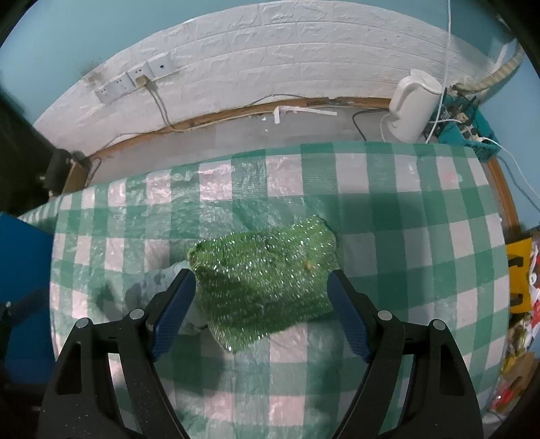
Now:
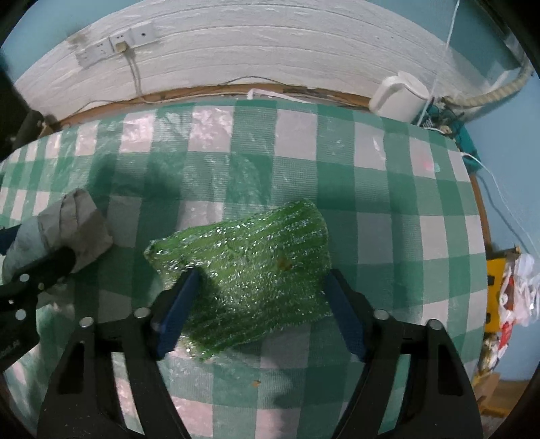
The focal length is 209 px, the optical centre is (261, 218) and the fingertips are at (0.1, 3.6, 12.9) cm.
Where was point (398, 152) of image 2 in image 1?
[428, 172]
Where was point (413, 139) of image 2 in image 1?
[439, 157]
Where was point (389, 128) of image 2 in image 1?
[420, 152]
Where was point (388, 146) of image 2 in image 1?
[420, 168]
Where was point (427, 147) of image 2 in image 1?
[450, 161]
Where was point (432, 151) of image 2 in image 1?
[455, 164]
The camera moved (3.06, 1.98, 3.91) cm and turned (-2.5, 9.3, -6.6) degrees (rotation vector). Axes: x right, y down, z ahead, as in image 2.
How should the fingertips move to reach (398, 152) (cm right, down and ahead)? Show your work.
In image 1: (428, 172)
Lens distortion: too large to triangulate
Estimated depth: about 13.9 cm
Right of the camera: about 11.3 cm
Down from the camera: about -5.5 cm
From the fingertips = (right, down, depth) - fingertips = (11.3, -5.5, 13.9) - (0.1, 3.6, 12.9) = (11.2, -9.1, 1.0) cm
Would closing now pinch that exact spot? no
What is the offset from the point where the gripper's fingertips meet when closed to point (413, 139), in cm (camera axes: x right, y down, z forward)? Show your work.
In image 1: (439, 157)
Lens distortion: too large to triangulate
Estimated depth: about 14.0 cm
Right of the camera: about 13.7 cm
Down from the camera: about -7.1 cm
From the fingertips = (right, down, depth) - fingertips = (13.7, -7.1, 14.0) - (0.1, 3.6, 12.9) = (13.6, -10.7, 1.1) cm
Would closing now pinch that exact spot? no
